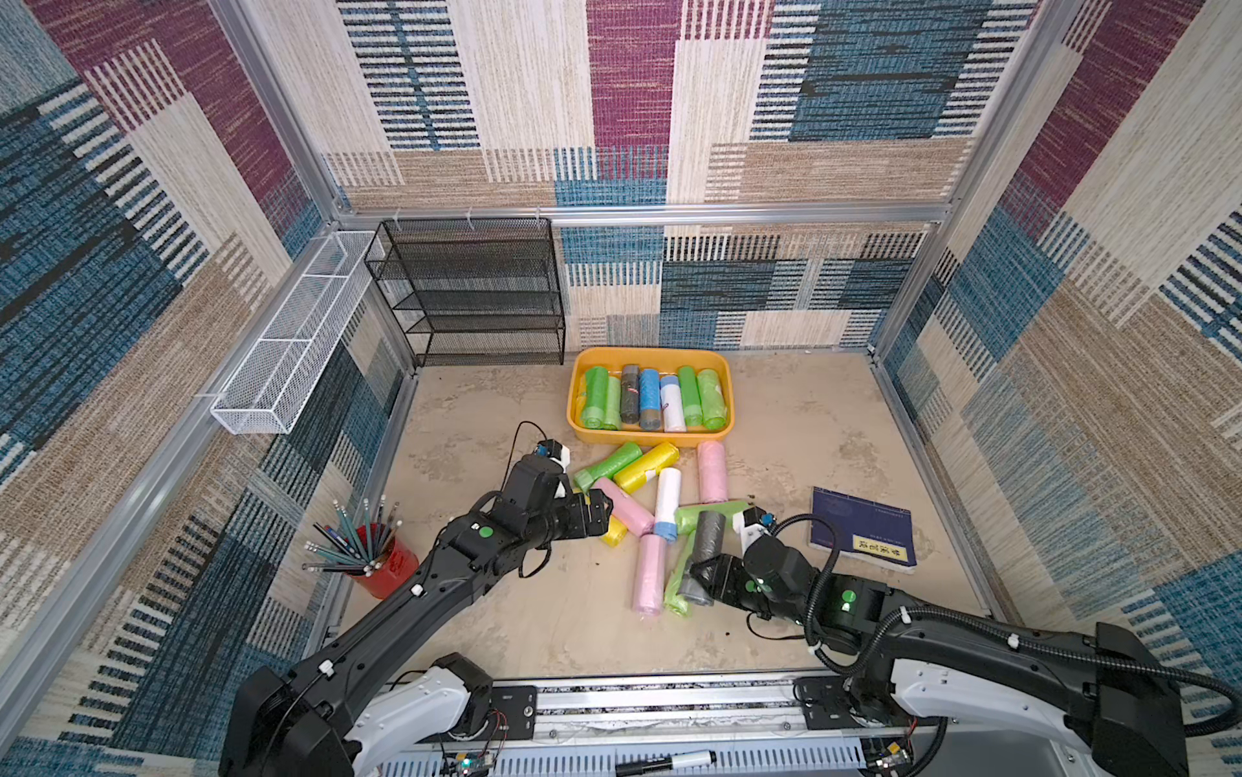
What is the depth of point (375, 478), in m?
1.078
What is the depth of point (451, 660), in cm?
67.3
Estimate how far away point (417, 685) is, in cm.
59.7
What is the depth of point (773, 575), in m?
0.592
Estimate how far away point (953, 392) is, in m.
0.998
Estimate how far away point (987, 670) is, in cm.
49.2
